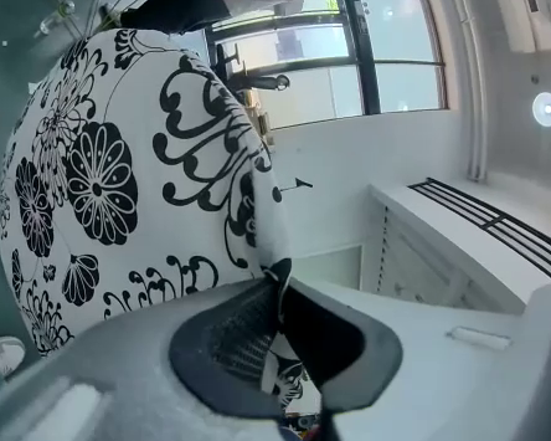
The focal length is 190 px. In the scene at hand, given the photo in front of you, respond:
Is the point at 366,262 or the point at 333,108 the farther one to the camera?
the point at 366,262

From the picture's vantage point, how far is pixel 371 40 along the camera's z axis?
6.298ft

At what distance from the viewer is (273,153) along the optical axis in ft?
8.513

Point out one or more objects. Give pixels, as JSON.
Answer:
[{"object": "cushion", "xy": [112, 184]}]

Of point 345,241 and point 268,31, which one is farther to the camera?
point 345,241

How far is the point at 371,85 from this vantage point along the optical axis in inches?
89.73

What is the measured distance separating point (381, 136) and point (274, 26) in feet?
7.658

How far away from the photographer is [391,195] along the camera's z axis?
267.0 cm

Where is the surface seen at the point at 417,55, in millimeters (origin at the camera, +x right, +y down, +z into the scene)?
(2520, -2739, 1995)

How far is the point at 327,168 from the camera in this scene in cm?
274.1

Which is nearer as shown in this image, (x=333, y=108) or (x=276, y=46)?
(x=276, y=46)

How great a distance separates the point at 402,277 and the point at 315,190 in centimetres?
207.1

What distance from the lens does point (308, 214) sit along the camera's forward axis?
10.103 feet

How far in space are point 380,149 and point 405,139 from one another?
52.0cm

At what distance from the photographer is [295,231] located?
3219mm

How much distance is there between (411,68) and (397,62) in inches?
12.22

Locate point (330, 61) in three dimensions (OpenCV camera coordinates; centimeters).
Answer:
(84.7, -233.8, 212.5)

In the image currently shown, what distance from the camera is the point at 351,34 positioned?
6.161ft
